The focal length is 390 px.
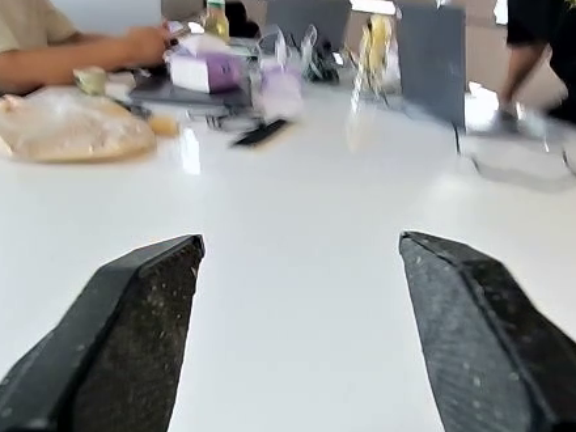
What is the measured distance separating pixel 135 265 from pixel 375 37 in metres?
1.074

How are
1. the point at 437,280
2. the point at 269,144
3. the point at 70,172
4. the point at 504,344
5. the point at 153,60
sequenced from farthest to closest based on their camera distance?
the point at 153,60
the point at 269,144
the point at 70,172
the point at 437,280
the point at 504,344

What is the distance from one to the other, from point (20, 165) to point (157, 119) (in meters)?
0.200

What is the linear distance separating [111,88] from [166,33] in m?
0.188

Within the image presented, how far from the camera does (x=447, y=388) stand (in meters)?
0.073

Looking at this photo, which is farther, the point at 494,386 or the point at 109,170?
the point at 109,170

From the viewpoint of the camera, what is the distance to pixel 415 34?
2.885 feet

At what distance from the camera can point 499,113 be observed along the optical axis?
93.6cm

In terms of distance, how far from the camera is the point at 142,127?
1.776ft

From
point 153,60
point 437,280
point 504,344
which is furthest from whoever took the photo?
point 153,60

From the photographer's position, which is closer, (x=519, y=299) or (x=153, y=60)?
(x=519, y=299)

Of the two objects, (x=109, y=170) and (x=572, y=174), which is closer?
(x=109, y=170)

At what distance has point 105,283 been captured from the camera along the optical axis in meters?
0.069

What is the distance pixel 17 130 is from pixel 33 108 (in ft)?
0.200

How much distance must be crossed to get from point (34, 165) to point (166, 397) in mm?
478

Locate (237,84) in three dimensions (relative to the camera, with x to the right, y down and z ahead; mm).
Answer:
(-108, -284, 859)

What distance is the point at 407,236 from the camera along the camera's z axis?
0.320 ft

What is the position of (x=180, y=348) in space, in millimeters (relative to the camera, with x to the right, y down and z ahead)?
(-23, 29, 85)

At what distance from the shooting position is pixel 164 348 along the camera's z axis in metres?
0.076

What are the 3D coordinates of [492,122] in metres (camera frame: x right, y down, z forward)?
(0.436, -0.199, 0.846)

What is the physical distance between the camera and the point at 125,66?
2.836 ft

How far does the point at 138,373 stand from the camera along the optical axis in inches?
2.57

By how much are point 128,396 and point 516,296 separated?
0.207 ft
